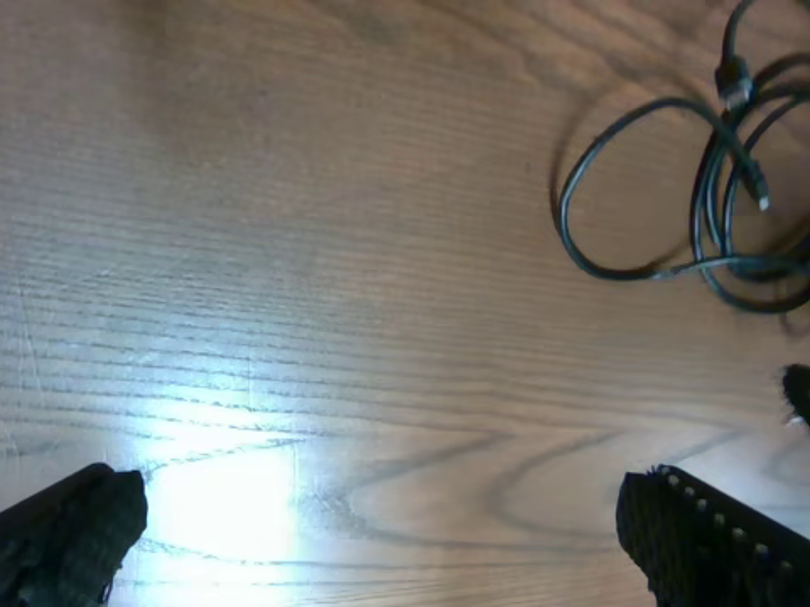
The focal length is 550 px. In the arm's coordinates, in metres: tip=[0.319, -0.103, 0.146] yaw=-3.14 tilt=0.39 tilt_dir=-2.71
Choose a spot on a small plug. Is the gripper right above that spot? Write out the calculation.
Small plug: pixel (731, 73)
Going straight down, the gripper lands at: (255, 282)
Error right in the image ≈ 0.241 m
Error up in the image ≈ 0.095 m
Image right, in the arm's axes = (cos(yaw), sin(yaw)) = (cos(-3.14), sin(-3.14)) = (-1.000, -0.002)
Image up, in the arm's axes = (-sin(yaw), cos(yaw)) = (0.002, -1.000)
Move = error right · image right + error up · image up = 0.241 · (-1.000, -0.002) + 0.095 · (0.002, -1.000) = (-0.241, -0.095) m
New position = tip + move = (0.319, -0.103) + (-0.241, -0.095) = (0.078, -0.198) m
Length of the move = √((-0.241)² + (-0.095)²) = 0.259 m
Lined up (within 0.02 m)? 0.259 ≥ 0.02, so no
